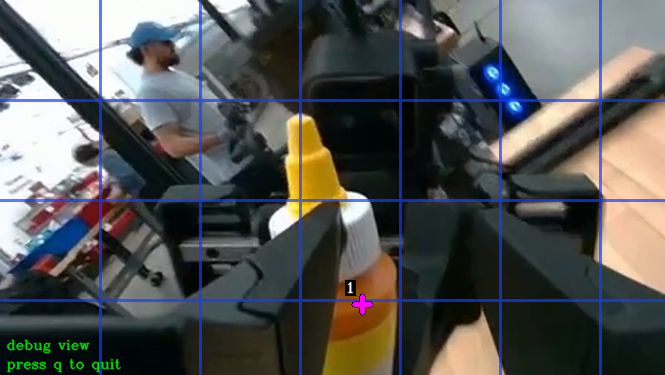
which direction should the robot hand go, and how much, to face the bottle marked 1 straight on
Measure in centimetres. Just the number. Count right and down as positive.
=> -1.1, +1.9
